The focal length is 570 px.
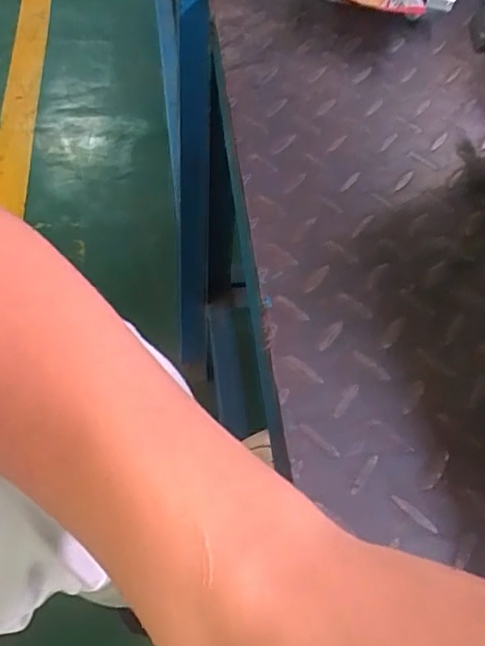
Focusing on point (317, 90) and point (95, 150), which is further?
point (95, 150)

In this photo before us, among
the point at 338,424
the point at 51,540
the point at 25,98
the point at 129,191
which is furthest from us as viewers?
the point at 25,98

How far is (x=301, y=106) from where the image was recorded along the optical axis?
0.43m

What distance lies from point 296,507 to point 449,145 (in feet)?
1.11

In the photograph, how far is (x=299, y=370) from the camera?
31.1 cm

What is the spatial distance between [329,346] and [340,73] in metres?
0.25

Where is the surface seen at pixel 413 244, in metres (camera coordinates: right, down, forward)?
(0.110, -0.051, 0.372)

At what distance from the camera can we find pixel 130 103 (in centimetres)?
154.1

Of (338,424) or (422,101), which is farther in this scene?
(422,101)

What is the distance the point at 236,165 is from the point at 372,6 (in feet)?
0.65

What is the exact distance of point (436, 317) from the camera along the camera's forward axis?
0.34m

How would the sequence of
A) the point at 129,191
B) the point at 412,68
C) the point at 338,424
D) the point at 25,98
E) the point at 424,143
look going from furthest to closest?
the point at 25,98
the point at 129,191
the point at 412,68
the point at 424,143
the point at 338,424

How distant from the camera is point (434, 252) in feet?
1.21

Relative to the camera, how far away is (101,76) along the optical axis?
59.81 inches

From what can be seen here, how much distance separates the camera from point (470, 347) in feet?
1.09

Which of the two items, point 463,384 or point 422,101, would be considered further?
point 422,101

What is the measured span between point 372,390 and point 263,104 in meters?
0.24

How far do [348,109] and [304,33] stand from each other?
0.09 meters

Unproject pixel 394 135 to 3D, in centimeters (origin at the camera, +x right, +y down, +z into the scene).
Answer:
(11.1, -13.7, 42.1)

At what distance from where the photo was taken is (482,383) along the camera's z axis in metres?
0.32

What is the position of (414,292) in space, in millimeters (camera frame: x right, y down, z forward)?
(104, -19, 351)

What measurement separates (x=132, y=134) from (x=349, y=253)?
113.8 centimetres

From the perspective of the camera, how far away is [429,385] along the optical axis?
315 mm
